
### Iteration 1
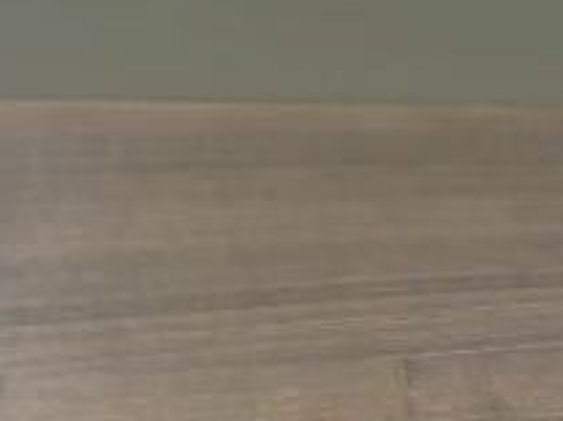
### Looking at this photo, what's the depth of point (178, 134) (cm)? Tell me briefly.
Looking through the camera, point (178, 134) is about 57.4 cm away.

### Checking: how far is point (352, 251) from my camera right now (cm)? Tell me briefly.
Point (352, 251) has a depth from the camera of 46.1 cm.


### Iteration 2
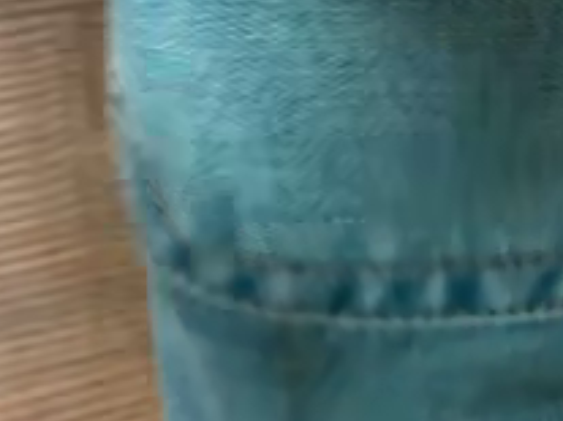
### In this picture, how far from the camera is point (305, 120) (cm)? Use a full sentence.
The estimated depth of point (305, 120) from the camera is 13.6 cm.

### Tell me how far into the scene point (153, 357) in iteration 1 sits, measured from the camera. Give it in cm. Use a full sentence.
The z-distance from the camera to point (153, 357) in iteration 1 is 39.0 cm.


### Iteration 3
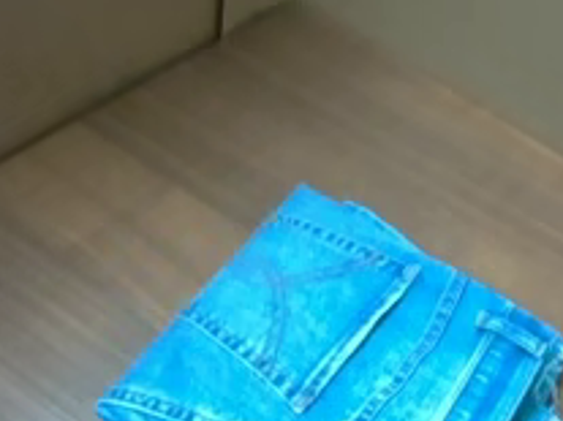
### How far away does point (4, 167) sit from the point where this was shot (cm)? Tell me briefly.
Point (4, 167) lies at roughly 71.8 cm from the camera.

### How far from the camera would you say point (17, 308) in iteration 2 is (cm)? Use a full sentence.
Seen from the camera, point (17, 308) in iteration 2 lies at a depth of 14.5 cm.

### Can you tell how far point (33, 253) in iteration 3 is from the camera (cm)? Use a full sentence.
From the lens, point (33, 253) in iteration 3 is about 66.4 cm away.

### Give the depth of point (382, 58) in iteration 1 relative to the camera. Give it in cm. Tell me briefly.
Point (382, 58) in iteration 1 is at a depth of 61.0 cm.

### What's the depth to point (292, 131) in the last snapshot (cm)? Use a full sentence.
The photo places point (292, 131) in the last snapshot at a depth of 77.2 cm.

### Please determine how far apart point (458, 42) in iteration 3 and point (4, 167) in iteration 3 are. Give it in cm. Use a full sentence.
Point (458, 42) in iteration 3 and point (4, 167) in iteration 3 sit about 39.5 cm from each other.

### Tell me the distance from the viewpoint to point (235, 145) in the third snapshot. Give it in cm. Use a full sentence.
From the look of it, point (235, 145) in the third snapshot is 75.4 cm from the camera.

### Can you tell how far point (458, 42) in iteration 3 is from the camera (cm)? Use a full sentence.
The z-distance from the camera to point (458, 42) in iteration 3 is 79.8 cm.

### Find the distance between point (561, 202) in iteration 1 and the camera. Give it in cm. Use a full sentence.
Relative to the camera, point (561, 202) in iteration 1 sits at a depth of 50.6 cm.

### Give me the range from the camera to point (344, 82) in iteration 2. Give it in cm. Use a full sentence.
Measured from the camera, point (344, 82) in iteration 2 is 13.5 cm away.

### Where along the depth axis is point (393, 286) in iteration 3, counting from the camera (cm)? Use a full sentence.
Relative to the camera, point (393, 286) in iteration 3 sits at a depth of 60.7 cm.

